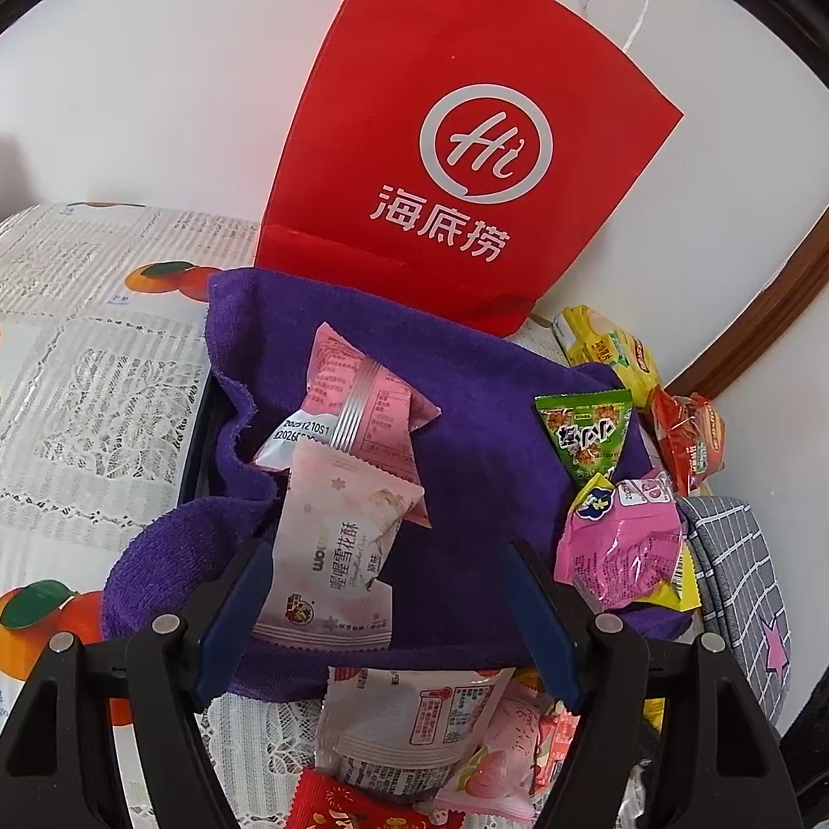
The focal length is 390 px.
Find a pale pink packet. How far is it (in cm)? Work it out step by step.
Location: (345, 507)
Opposite edges: (275, 537), (384, 562)
Size in pixels = √((384 − 275)² + (562 − 537)²) = 112 px
Actual size ≈ 3.9 cm
Depth = focal length × actual size / size in pixels = 390 × 3.9 / 112 = 13.6 cm
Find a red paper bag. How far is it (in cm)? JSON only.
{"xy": [462, 142], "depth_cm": 17.8}
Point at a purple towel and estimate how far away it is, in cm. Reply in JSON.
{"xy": [494, 479], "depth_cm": 23.4}
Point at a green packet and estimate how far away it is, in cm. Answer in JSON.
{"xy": [586, 427], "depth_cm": 25.2}
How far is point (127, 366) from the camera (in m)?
0.178
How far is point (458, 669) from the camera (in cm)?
12.5
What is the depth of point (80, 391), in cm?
15.8
